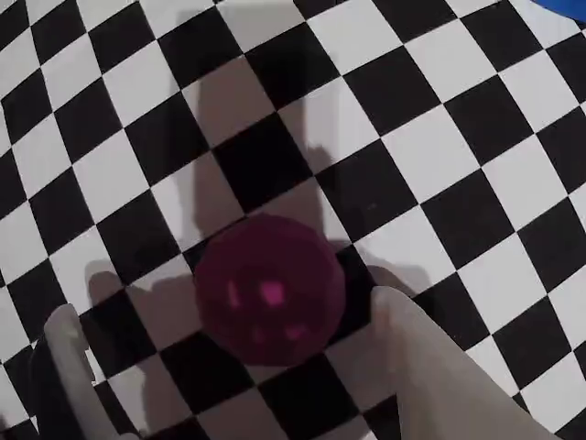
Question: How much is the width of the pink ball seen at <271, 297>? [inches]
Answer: 1.3 in

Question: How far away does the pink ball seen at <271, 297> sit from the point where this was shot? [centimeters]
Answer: 10.1 cm

